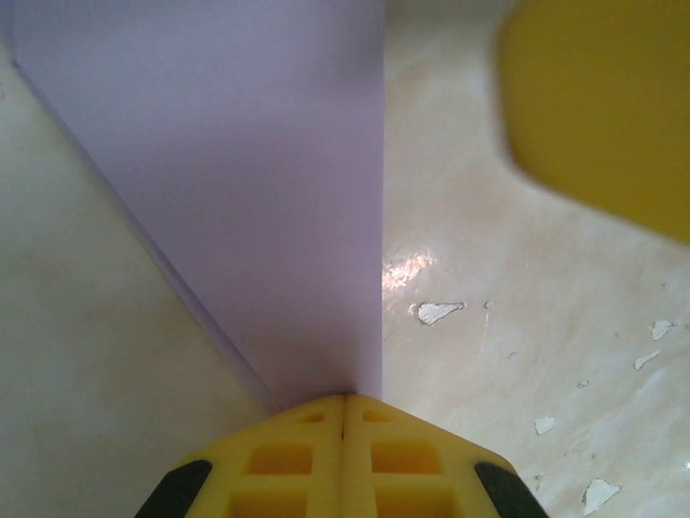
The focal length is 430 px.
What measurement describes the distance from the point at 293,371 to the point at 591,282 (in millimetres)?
82

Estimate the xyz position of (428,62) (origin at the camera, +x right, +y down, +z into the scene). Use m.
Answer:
(0.018, -0.039, 0.082)

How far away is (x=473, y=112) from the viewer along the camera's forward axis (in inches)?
3.45

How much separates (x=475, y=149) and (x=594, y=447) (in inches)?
4.04

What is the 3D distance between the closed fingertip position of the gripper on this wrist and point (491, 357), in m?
0.040

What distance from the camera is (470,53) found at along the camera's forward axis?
84mm

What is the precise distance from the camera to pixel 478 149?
0.295 ft

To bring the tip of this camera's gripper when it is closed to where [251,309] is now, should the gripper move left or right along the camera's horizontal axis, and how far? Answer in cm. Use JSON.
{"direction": "left", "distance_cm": 1.7}

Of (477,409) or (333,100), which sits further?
(477,409)

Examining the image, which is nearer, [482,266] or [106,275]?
[106,275]

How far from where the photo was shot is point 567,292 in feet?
0.359

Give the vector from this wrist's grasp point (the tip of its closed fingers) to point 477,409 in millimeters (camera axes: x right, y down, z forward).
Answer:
(35, 3, 14)

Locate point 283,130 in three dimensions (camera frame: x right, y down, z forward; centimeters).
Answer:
(-0.9, -2.3, 7.3)

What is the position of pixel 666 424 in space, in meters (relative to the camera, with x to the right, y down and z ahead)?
(0.110, 0.054, 0.140)

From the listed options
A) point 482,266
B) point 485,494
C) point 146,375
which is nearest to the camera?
point 485,494

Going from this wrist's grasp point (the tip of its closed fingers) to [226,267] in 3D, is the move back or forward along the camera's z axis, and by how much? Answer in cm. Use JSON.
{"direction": "back", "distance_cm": 1.8}

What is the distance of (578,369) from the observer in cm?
11.8

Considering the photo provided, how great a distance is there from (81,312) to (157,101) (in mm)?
37

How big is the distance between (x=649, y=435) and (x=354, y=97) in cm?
14.6

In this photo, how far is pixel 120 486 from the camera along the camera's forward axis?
3.15 inches

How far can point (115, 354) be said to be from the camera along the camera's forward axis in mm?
74

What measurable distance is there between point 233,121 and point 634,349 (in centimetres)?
12.8

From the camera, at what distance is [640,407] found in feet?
0.435

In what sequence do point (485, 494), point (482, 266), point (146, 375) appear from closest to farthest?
1. point (485, 494)
2. point (146, 375)
3. point (482, 266)

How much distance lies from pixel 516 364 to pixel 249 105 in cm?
8.9

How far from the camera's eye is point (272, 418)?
8.0 cm
